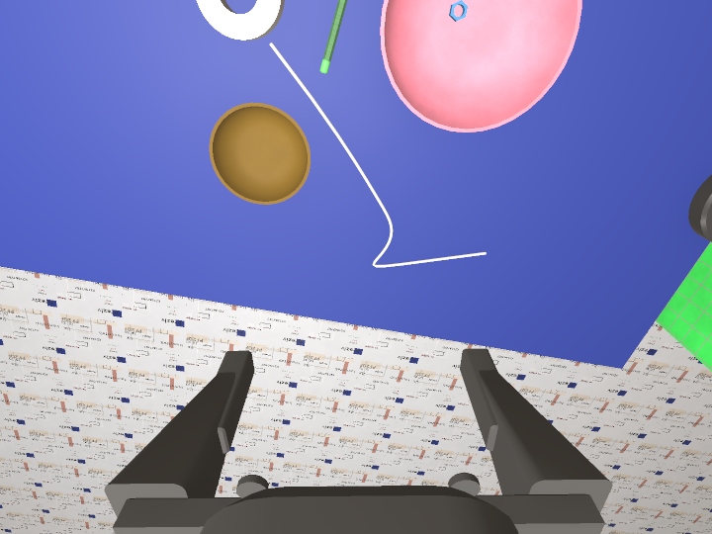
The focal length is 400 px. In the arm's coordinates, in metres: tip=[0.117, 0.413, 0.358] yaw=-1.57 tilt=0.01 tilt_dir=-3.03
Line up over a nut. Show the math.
Nut: pixel (464, 10)
Where the gripper would land: (354, 142)
Gap right in the image ≈ 0.090 m
Gap up in the image ≈ 0.106 m
Image right, in the arm's axes = (cos(yaw), sin(yaw)) = (cos(-1.57), sin(-1.57)) = (0.001, -1.000)
Image up, in the arm's axes = (-sin(yaw), cos(yaw)) = (1.000, 0.001)
Move = gap right × image right + gap up × image up = 0.090 × (0.001, -1.000) + 0.106 × (1.000, 0.001) = (0.106, -0.090) m
Goal = tip + move = (0.117, 0.413) + (0.106, -0.090) = (0.223, 0.323) m
Distance to move = √(0.106² + (-0.090)²) = 0.139 m
Lined up before moving (within 0.02 m)? 0.139 ≥ 0.02, so no
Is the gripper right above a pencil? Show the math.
Pencil: pixel (333, 36)
Where the gripper would land: (354, 142)
Gap right in the image ≈ -0.017 m
Gap up in the image ≈ 0.089 m
Image right, in the arm's axes = (cos(yaw), sin(yaw)) = (cos(-1.57), sin(-1.57)) = (0.001, -1.000)
Image up, in the arm's axes = (-sin(yaw), cos(yaw)) = (1.000, 0.001)
Move = gap right × image right + gap up × image up = -0.017 × (0.001, -1.000) + 0.089 × (1.000, 0.001) = (0.089, 0.017) m
Goal = tip + move = (0.117, 0.413) + (0.089, 0.017) = (0.206, 0.430) m
Distance to move = √(0.089² + 0.017²) = 0.091 m
Lined up (within 0.02 m)? 0.091 ≥ 0.02, so no
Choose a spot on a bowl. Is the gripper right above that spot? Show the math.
Bowl: pixel (259, 153)
Where the gripper would land: (354, 142)
Gap right in the image ≈ -0.092 m
Gap up in the image ≈ -0.009 m
Image right, in the arm's axes = (cos(yaw), sin(yaw)) = (cos(-1.57), sin(-1.57)) = (0.001, -1.000)
Image up, in the arm's axes = (-sin(yaw), cos(yaw)) = (1.000, 0.001)
Move = gap right × image right + gap up × image up = -0.092 × (0.001, -1.000) + (-0.009) × (1.000, 0.001) = (-0.009, 0.092) m
Goal = tip + move = (0.117, 0.413) + (-0.009, 0.092) = (0.108, 0.505) m
Distance to move = √((-0.009)² + 0.092²) = 0.092 m
Lined up (within 0.02 m)? 0.092 ≥ 0.02, so no
